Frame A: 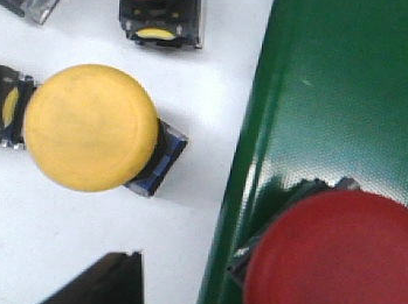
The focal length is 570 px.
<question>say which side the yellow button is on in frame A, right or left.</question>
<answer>Left</answer>
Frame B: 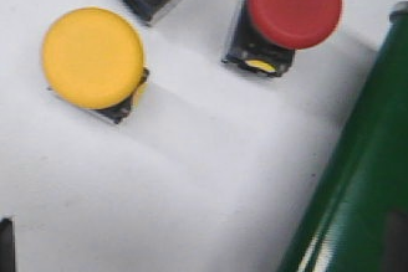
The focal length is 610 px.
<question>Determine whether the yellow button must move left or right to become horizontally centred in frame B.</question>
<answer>Right</answer>
